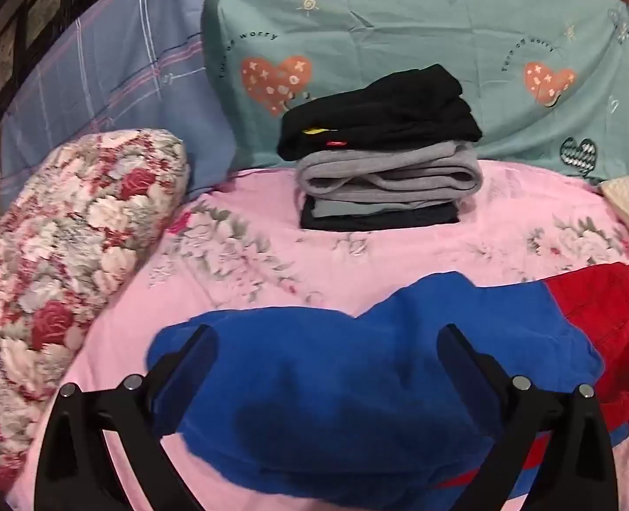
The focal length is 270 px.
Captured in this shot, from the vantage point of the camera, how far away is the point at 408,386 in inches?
7.45

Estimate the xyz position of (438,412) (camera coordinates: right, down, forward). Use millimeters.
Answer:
(90, 117, 160)

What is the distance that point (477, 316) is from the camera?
233 mm

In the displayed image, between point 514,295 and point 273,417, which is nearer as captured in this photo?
point 273,417

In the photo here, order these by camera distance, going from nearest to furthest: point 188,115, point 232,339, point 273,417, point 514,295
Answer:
point 273,417
point 232,339
point 514,295
point 188,115

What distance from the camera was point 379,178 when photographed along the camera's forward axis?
328 millimetres

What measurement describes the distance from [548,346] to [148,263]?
54.5cm

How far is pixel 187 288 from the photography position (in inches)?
13.09

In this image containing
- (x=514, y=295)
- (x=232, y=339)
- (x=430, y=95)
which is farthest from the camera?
(x=430, y=95)

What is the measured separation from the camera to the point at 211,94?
42.2 centimetres

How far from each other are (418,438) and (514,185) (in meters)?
0.46

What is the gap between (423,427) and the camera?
0.15 metres

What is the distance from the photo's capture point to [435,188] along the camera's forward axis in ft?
1.05

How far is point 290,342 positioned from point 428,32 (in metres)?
0.55

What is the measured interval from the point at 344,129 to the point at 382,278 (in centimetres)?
18.4

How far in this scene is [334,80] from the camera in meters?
0.43

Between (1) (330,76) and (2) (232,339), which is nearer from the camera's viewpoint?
(2) (232,339)

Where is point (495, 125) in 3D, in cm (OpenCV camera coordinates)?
(36.2, -26.2, 40.8)

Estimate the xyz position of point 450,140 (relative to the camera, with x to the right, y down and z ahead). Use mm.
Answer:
(176, -150, 297)

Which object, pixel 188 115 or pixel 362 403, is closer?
pixel 362 403

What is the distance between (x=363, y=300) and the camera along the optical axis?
0.29 m

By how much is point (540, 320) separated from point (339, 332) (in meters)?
0.22

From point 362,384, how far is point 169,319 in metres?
0.24
